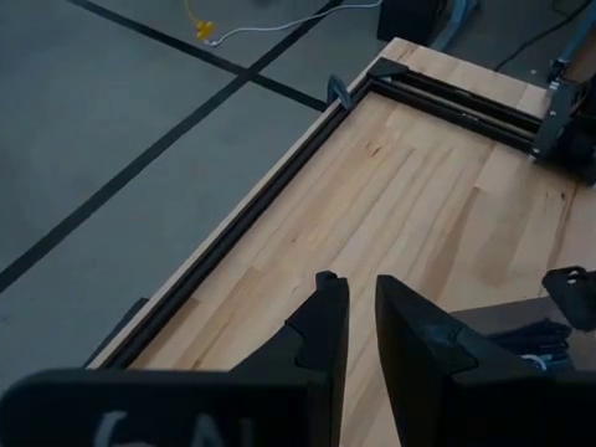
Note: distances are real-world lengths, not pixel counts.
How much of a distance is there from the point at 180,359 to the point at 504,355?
488 mm

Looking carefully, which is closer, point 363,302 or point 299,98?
point 363,302

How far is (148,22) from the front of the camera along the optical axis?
264.0 cm

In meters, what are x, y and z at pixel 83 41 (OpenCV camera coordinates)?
(-1.295, -1.105, 2.544)

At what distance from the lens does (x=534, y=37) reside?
2.402m

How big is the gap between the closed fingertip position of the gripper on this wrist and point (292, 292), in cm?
43.4

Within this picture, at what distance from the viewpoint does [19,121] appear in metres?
2.155

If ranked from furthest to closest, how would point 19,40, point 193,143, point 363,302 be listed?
1. point 19,40
2. point 193,143
3. point 363,302

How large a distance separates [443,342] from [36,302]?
182.8 centimetres

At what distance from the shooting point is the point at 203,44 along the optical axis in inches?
97.50

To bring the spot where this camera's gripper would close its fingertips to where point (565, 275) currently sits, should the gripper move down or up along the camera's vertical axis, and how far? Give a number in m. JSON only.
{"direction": "down", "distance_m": 0.027}

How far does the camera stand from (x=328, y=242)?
57.5cm

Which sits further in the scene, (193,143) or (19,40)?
(19,40)

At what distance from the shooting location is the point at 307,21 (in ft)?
8.498

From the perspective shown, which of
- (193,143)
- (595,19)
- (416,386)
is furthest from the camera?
(193,143)

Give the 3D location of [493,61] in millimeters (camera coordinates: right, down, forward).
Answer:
(1168, -968, 2306)

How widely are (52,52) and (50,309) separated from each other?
1709mm

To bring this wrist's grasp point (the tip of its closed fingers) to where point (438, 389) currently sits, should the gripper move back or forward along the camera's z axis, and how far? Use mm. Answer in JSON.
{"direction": "back", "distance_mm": 46}

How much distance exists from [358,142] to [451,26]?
2.152 m

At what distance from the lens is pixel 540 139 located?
63.1 cm

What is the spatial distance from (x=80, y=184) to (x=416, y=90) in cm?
167.0

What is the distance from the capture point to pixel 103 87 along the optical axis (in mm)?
2278

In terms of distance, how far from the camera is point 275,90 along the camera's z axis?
220.8cm

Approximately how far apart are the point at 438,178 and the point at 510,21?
2573mm

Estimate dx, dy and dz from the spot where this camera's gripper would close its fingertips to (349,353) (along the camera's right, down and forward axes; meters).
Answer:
(0.044, 0.138, 0.375)

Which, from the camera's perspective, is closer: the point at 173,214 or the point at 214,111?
the point at 173,214

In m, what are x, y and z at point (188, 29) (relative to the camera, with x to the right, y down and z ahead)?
(-0.683, -1.218, 2.579)
